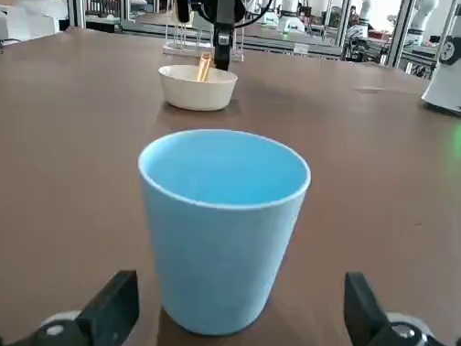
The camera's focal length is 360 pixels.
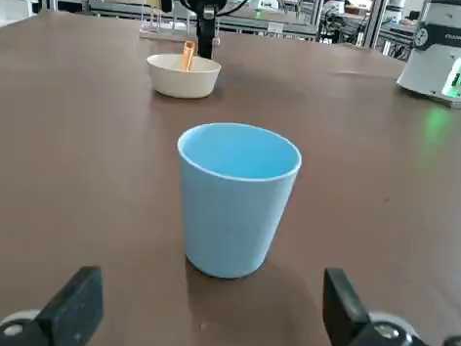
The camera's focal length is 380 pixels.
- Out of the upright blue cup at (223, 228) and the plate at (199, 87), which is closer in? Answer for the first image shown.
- The upright blue cup
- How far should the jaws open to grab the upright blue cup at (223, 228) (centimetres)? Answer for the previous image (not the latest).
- Approximately 6 cm
